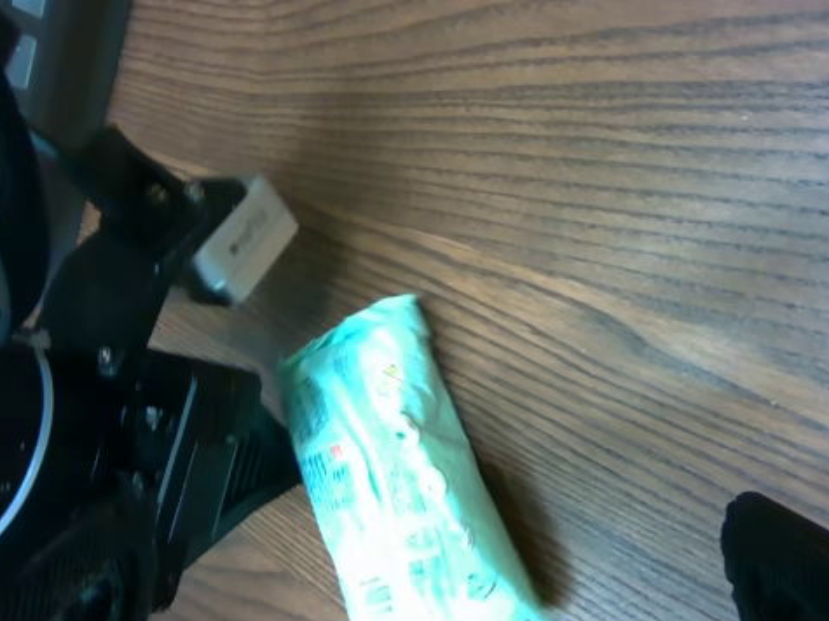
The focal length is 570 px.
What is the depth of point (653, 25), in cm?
18.3
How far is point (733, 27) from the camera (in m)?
0.171
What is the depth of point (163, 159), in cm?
30.6
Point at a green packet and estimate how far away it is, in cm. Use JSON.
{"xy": [430, 569], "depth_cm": 18.9}
